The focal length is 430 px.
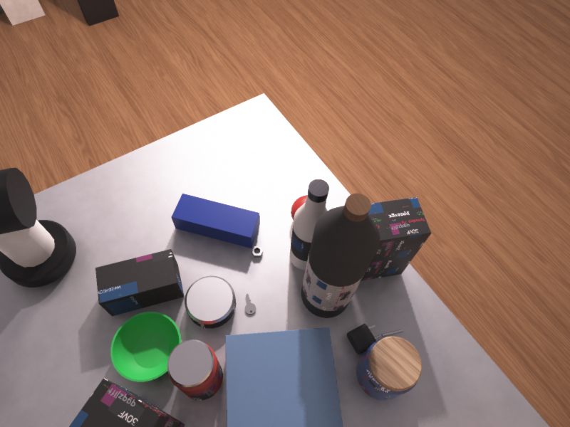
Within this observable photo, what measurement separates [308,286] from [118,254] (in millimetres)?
364

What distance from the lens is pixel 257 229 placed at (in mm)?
818

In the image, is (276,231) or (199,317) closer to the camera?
(199,317)

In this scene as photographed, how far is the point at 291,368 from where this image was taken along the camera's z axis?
2.087ft

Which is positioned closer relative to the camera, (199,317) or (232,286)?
(199,317)

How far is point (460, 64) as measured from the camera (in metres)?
2.318

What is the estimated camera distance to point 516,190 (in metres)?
1.911

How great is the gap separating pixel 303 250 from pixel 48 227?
464mm

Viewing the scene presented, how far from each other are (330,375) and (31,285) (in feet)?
1.743

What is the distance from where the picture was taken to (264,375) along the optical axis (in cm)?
63.0

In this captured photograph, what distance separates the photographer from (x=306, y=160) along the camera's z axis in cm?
91.6

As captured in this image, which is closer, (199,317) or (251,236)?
(199,317)

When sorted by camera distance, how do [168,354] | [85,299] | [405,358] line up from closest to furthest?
[405,358]
[168,354]
[85,299]

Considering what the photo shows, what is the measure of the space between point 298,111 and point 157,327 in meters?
1.571

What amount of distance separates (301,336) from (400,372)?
154 millimetres

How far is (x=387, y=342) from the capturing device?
2.065ft

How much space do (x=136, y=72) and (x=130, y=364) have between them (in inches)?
73.06

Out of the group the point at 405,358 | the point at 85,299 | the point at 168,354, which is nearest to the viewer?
the point at 405,358

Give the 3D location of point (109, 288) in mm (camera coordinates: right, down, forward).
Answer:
(-282, 121, 684)

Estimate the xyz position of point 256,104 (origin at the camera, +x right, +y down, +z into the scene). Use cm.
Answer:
(-6.7, -25.5, 99.2)

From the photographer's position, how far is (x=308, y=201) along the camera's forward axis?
62.0cm

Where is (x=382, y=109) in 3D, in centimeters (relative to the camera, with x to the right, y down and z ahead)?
(48.9, -52.1, 212.7)

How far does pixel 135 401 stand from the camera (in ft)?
1.669
